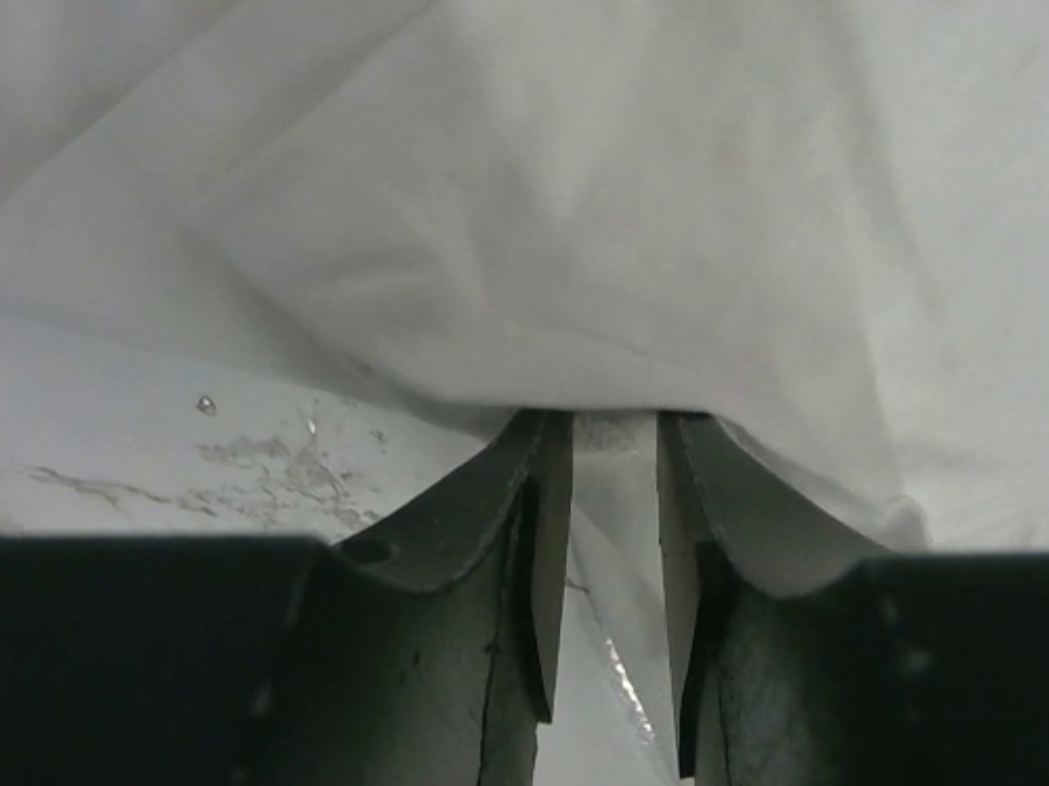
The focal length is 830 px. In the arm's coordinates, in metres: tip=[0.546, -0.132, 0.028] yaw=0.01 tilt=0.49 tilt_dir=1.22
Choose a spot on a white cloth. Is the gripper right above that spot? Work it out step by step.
White cloth: pixel (825, 114)
Spot straight below the gripper: (610, 387)
Offset right in the picture ≈ 0.038 m
Offset up in the picture ≈ 0.048 m
Picture right, in the arm's axes = (cos(yaw), sin(yaw)) = (cos(0.01), sin(0.01)) = (1.000, 0.010)
Picture up, in the arm's axes = (-sin(yaw), cos(yaw)) = (-0.010, 1.000)
Move = offset right * picture right + offset up * picture up = 0.038 * (1.000, 0.010) + 0.048 * (-0.010, 1.000) = (0.038, 0.048) m
Goal = tip + move = (0.546, -0.132) + (0.038, 0.048) = (0.584, -0.084) m
Length of the move = sqrt(0.038^2 + 0.048^2) = 0.061 m
Lined up (within 0.02 m)? 0.061 >= 0.02, so no
